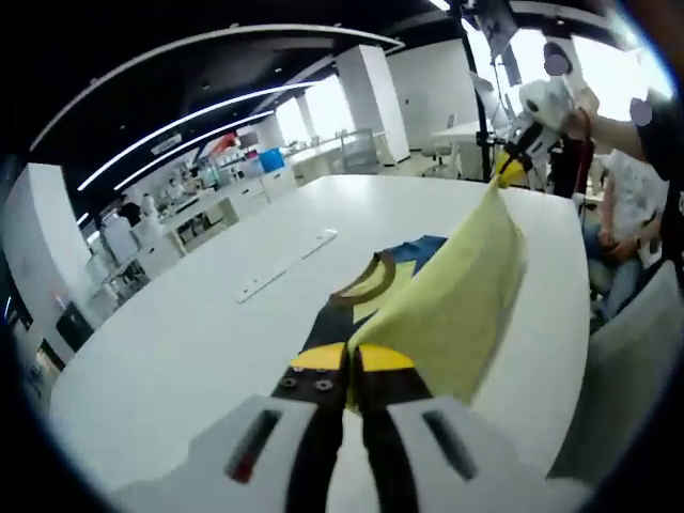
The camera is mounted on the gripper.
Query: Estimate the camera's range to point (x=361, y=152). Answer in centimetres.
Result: Looks like 278.1 cm.
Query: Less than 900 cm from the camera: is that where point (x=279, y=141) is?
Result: Yes.
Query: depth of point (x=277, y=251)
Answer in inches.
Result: I'd say 23.0 in.
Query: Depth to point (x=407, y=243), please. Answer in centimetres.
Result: Around 45.0 cm.
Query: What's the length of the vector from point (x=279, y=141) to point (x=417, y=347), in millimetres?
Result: 7225 mm
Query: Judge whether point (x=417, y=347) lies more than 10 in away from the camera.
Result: No.
